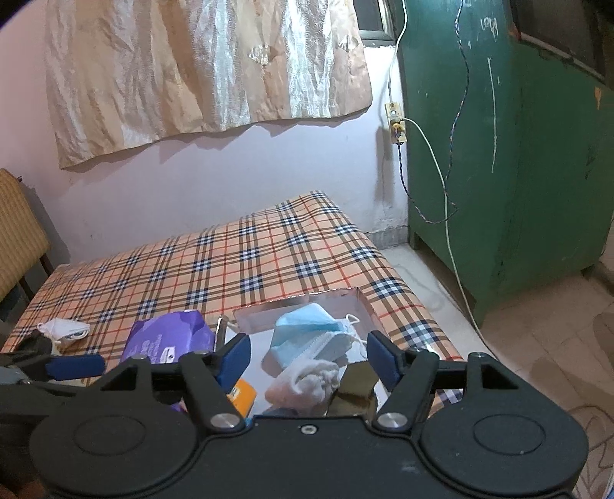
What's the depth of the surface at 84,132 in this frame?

Approx. 75 cm.

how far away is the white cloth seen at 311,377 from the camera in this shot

Approx. 23 cm.

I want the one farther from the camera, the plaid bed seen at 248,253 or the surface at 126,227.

The surface at 126,227.

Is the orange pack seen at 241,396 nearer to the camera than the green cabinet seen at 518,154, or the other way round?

The orange pack.

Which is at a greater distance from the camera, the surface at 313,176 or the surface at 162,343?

The surface at 313,176.

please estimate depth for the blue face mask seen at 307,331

Approx. 31 cm.

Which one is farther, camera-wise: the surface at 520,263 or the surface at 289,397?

The surface at 520,263.

